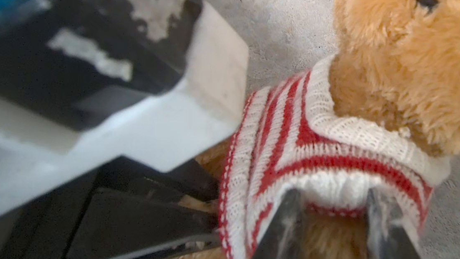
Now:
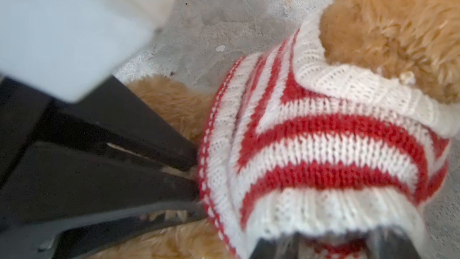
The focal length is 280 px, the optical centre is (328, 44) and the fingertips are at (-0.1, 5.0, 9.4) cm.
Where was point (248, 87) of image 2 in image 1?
[262, 126]
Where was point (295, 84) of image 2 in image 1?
[309, 130]
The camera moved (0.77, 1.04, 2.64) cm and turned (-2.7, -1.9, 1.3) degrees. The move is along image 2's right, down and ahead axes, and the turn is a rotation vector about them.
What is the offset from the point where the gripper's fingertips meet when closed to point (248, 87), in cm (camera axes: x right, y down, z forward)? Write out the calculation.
Match in image 1: (262, 126)
Lens distortion: small
Without the rotation = (262, 126) rotated by (2.7, 1.9, -1.3) degrees = (274, 113)
Shift in x = 274 - 248 = 26 px
Pixels from centre = 274 - 328 = -54 px
Depth = (focal length * move right - pixels from centre * move ahead) / shift = (280 * 0.77 - (-54) * 2.64) / 26 = (215.6 - (-142.56)) / 26 = 358.16 / 26 = 13.8 cm
Right of the camera = (x - centre x) * depth / focal length = (248 - 328) * 13.8 / 280 = -3.9 cm
Down from the camera = (y - centre y) * depth / focal length = (87 - 44) * 13.8 / 280 = 2.1 cm
Offset = (right, down, depth) - fingertips = (-3.9, 2.1, 13.8) - (-0.1, 5.0, 9.4) = (-3.8, -2.9, 4.4) cm
Between the fingers? no
